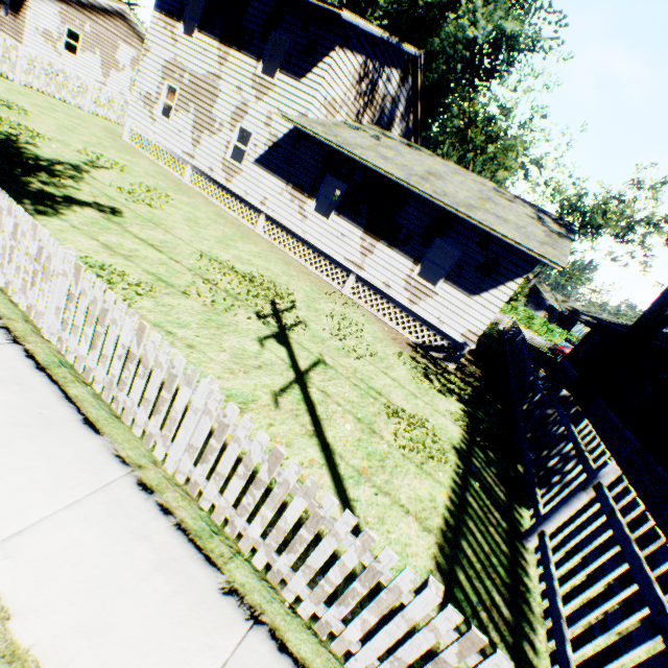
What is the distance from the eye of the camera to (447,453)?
691cm

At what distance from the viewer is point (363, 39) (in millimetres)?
12992

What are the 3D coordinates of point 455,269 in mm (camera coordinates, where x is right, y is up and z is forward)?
(4201, 2218, 11539)

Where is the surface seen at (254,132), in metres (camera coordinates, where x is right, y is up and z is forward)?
(-3.39, 8.57, 14.18)

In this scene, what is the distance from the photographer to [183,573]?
111 inches

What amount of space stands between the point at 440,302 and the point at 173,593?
36.1ft

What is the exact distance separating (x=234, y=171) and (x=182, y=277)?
9.41 m

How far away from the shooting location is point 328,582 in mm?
2844

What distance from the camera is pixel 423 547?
177 inches

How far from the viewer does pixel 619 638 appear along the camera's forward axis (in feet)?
10.9

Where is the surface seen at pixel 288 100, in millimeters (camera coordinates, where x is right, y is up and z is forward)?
(-1811, 9303, 13320)

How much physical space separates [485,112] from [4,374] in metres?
50.3

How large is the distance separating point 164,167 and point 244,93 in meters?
5.72

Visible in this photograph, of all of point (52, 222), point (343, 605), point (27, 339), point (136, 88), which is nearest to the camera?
point (343, 605)

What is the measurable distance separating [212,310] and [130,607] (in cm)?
535

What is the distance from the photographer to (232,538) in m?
3.29

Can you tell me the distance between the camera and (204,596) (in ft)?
9.07

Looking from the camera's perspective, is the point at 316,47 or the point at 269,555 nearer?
the point at 269,555

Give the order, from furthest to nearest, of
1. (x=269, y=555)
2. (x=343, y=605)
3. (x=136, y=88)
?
(x=136, y=88) → (x=269, y=555) → (x=343, y=605)

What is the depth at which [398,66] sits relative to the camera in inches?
620

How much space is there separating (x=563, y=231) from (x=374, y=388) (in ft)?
33.9

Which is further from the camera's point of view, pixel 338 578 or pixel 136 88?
pixel 136 88

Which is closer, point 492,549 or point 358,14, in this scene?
point 492,549
